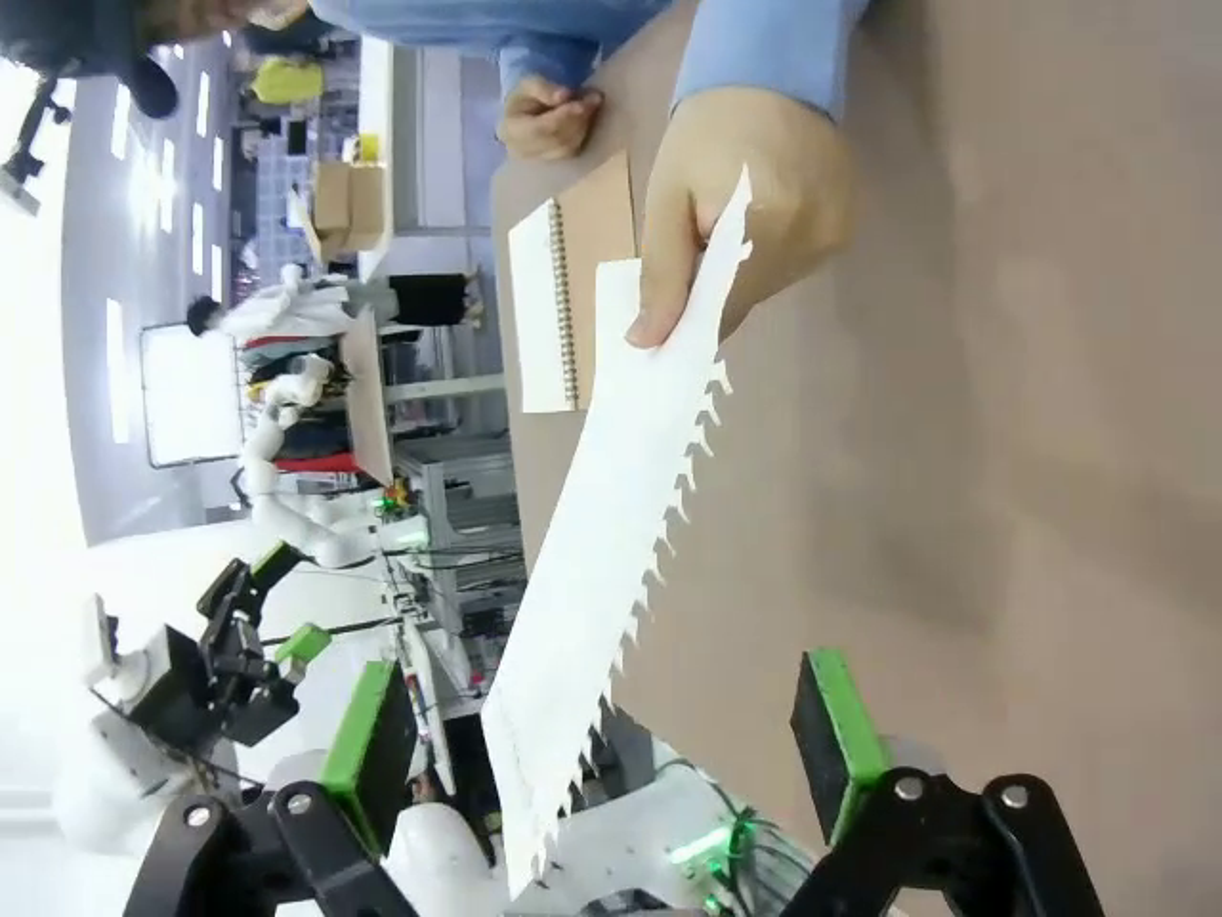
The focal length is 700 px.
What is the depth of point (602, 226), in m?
0.56
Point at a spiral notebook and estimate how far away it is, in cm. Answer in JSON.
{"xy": [579, 230], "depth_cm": 59.5}
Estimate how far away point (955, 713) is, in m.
0.30
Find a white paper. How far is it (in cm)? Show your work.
Position in the image: (531, 258)
Edges: (529, 214), (547, 410)
Size in the image = √((547 − 529)² + (410 − 214)²) = 197 px
Physical size ≈ 20.8 cm
Depth = focal length × physical size ÷ size in the image = 700 × 20.8 ÷ 197 = 73.9 cm
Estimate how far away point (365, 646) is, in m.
2.99
